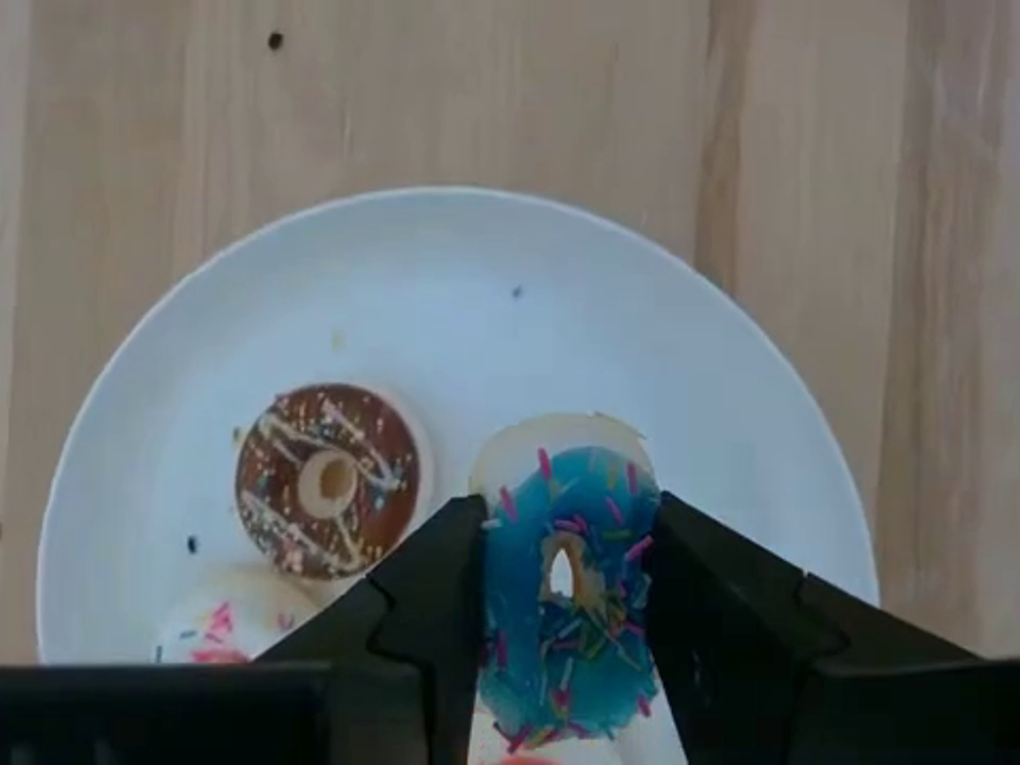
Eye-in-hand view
Q: Which half of a mirrored copy of this photo contains the small brown donut near 330,470, right or left?
A: Right
Q: If y grows downward from the top of the photo, does the small brown donut near 330,470 have a bigger y than the small blue donut near 566,676?
A: No
Q: If the photo were rotated 90 degrees clockwise, would the small blue donut near 566,676 appear below or above the small brown donut near 330,470?
A: Below
Q: If you slide a sheet of paper up over the printed photo from its bottom edge, which of the small blue donut near 566,676 or the small brown donut near 330,470 gets hidden first?
A: The small blue donut
Q: If both were the same real size, which would look smaller in the photo: the small blue donut near 566,676 or the small brown donut near 330,470?
A: The small brown donut
